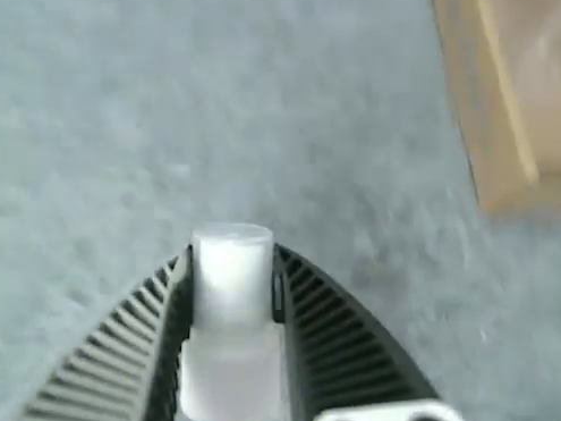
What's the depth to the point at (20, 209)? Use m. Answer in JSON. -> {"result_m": 0.255}
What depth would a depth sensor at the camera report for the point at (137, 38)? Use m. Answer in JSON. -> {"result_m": 0.285}
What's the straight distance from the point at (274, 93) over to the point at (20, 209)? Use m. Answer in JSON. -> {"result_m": 0.143}
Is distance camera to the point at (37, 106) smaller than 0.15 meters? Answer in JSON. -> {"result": false}
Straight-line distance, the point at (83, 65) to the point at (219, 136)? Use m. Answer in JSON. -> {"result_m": 0.090}
